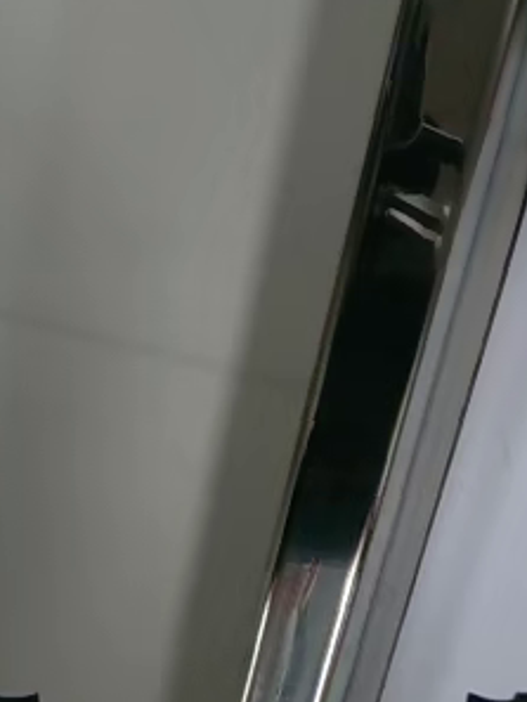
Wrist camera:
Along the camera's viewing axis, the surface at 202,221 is 5 inches out.
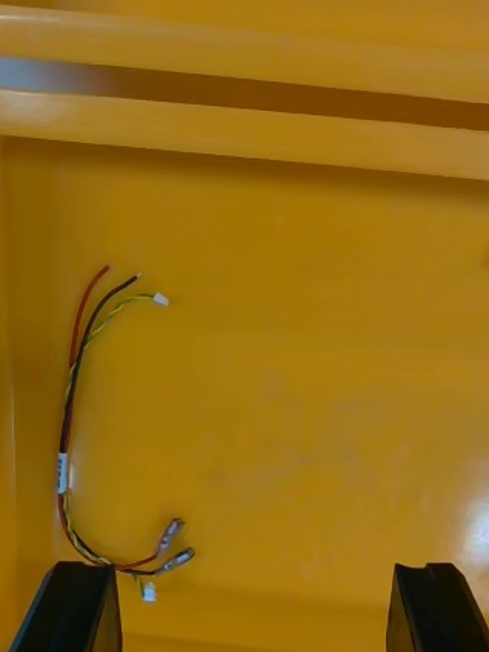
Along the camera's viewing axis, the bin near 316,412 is 11 inches out.
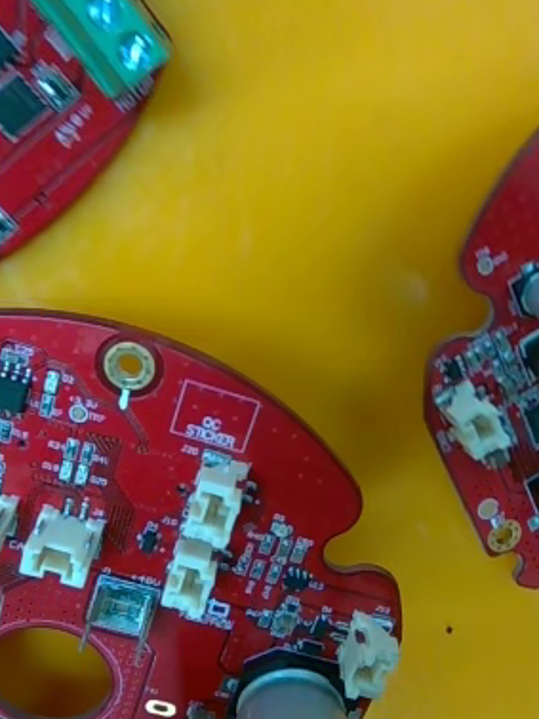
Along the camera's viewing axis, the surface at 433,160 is 4 inches out.
